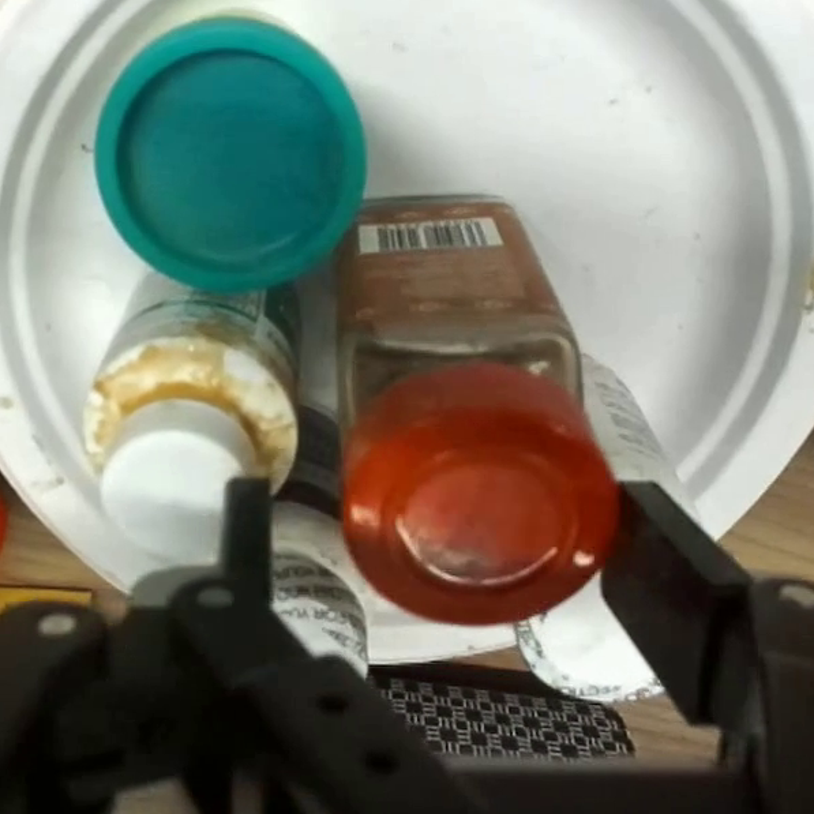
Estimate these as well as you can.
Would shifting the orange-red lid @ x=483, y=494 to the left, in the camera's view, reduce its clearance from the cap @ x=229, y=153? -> Yes.
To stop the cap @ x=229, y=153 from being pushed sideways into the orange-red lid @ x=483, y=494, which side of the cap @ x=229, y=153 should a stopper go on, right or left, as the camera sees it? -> Right.
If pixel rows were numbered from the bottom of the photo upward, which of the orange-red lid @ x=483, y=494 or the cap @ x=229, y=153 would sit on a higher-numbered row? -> The cap.
